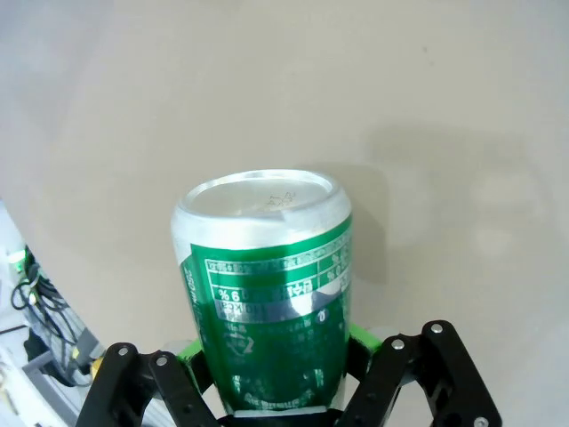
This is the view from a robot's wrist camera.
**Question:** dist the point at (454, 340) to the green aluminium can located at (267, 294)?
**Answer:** Close to 6.9 centimeters.

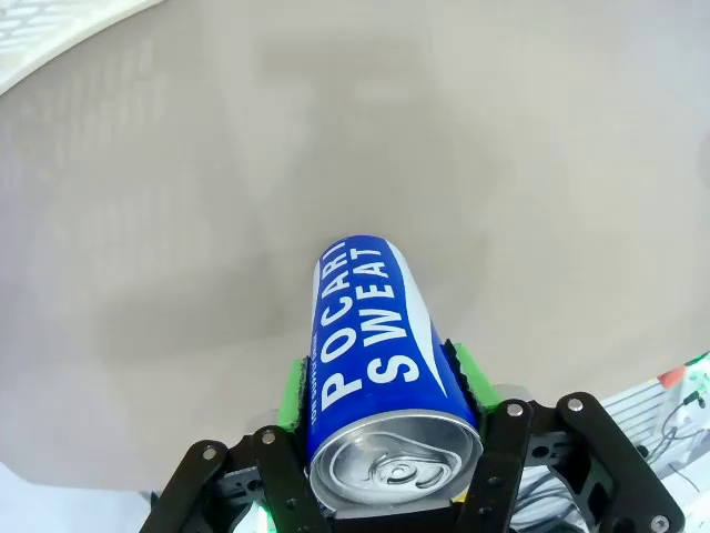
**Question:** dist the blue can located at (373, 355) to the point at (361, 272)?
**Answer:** Close to 5.6 centimeters.

